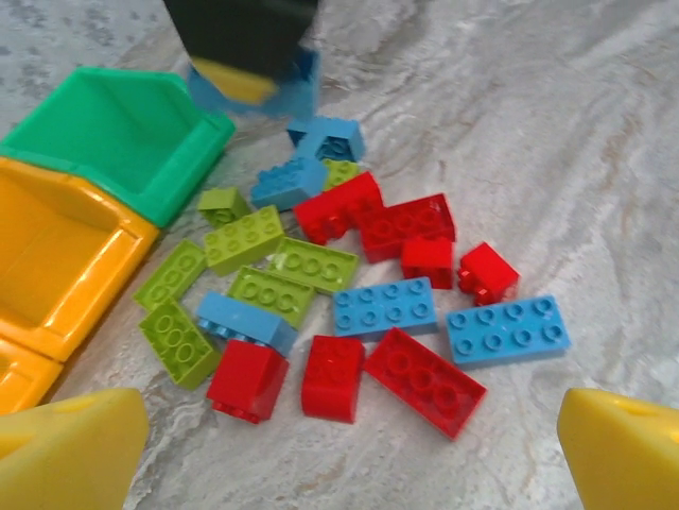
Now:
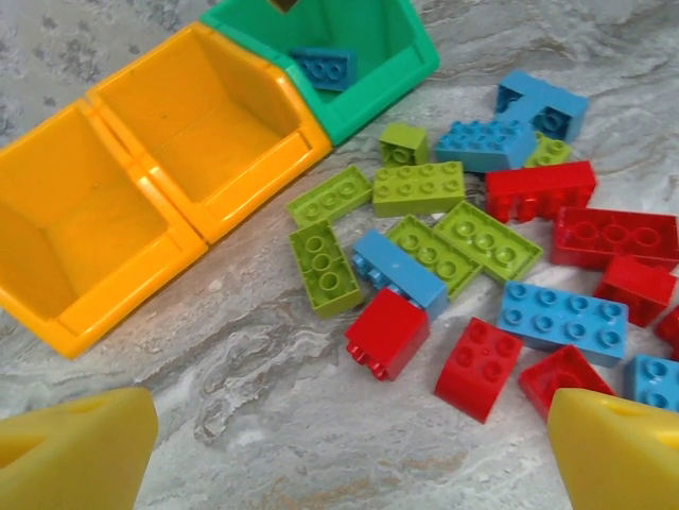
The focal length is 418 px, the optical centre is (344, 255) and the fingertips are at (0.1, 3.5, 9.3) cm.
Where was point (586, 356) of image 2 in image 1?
[408, 332]
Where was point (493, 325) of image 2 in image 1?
[332, 335]
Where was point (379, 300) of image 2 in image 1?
[228, 353]
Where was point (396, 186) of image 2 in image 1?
[224, 245]
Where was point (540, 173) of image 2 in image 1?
[334, 193]
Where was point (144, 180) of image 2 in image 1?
out of view
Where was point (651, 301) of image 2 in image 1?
[440, 267]
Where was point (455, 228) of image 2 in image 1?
[285, 263]
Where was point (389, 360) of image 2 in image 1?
[251, 404]
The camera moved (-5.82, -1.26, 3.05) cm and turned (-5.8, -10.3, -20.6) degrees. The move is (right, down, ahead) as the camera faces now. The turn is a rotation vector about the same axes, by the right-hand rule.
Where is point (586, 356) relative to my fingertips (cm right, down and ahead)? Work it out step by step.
Same point in image 1: (408, 332)
Lens distortion: small
Without the rotation = (408, 332) rotated by (5.8, 10.3, 20.6) degrees = (460, 323)
Shift in x = 460 − 586 = -126 px
Pixels from centre = 460 − 344 = 116 px
Depth = (focal length × move right − pixels from centre × move ahead) / shift = (418 × (-5.82) − 116 × 3.05) / (-126) = (-2432.76 − 353.8) / (-126) = -2786.56 / (-126) = 22.1 cm
Right of the camera = (x − centre x) × depth / focal length = (586 − 344) × 22.1 / 418 = 12.8 cm
Down from the camera = (y − centre y) × depth / focal length = (356 − 255) × 22.1 / 418 = 5.3 cm
Offset = (right, down, depth) − fingertips = (12.8, 5.3, 22.1) − (0.1, 3.5, 9.3) = (12.7, 1.8, 12.8) cm
Between the fingers? no
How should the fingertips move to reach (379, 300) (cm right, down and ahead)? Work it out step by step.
Same point in image 1: (228, 353)
Lens distortion: small
Without the rotation = (228, 353) rotated by (5.8, 10.3, 20.6) degrees = (287, 276)
Shift in x = 287 − 379 = -92 px
Pixels from centre = 287 − 344 = -57 px
Depth = (focal length × move right − pixels from centre × move ahead) / shift = (418 × (-5.82) − (-57) × 3.05) / (-92) = (-2432.76 − (-173.85)) / (-92) = -2258.91 / (-92) = 24.6 cm
Right of the camera = (x − centre x) × depth / focal length = (379 − 344) × 24.6 / 418 = 2.1 cm
Down from the camera = (y − centre y) × depth / focal length = (300 − 255) × 24.6 / 418 = 2.6 cm
Offset = (right, down, depth) − fingertips = (2.1, 2.6, 24.6) − (0.1, 3.5, 9.3) = (2.0, -0.9, 15.3) cm
Between the fingers? no
